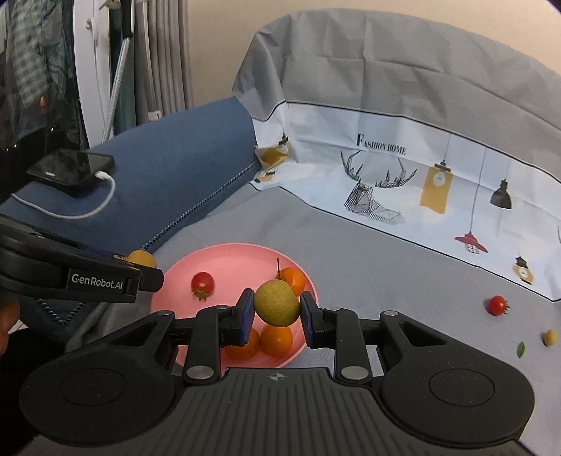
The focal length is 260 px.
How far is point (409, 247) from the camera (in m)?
0.42
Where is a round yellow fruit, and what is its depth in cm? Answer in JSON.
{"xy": [277, 306], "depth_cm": 13.0}
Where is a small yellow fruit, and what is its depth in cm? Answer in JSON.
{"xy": [139, 257], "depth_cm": 18.6}
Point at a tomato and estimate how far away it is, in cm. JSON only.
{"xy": [201, 282], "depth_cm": 31.5}
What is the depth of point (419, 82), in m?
0.44
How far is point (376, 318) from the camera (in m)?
0.31
